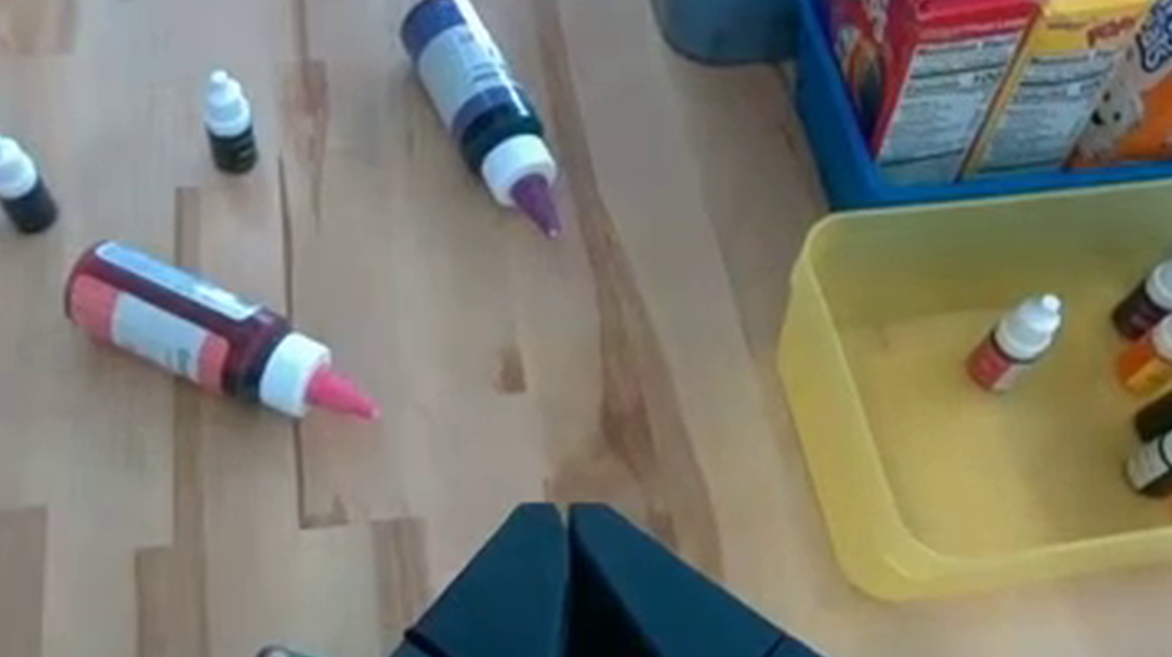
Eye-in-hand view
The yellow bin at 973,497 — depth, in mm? ~387 millimeters
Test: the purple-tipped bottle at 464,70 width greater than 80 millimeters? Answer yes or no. no
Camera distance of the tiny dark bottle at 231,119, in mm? ~419 millimeters
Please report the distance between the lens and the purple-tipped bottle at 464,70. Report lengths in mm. ~431 millimeters
